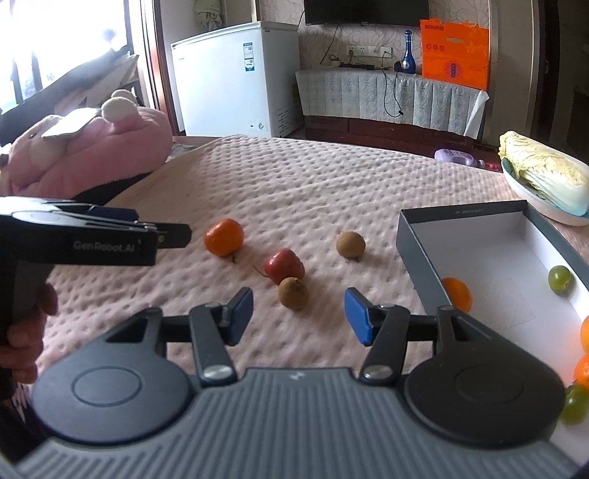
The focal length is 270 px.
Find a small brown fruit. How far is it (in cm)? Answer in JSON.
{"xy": [293, 293], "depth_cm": 19.9}
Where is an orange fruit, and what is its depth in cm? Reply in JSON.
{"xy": [224, 238], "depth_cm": 24.9}
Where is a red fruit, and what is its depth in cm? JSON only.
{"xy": [285, 265], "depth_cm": 21.6}
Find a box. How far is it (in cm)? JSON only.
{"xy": [501, 248], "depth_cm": 23.2}
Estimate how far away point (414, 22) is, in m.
1.347
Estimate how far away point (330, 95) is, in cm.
163.9
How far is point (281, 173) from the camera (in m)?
0.403
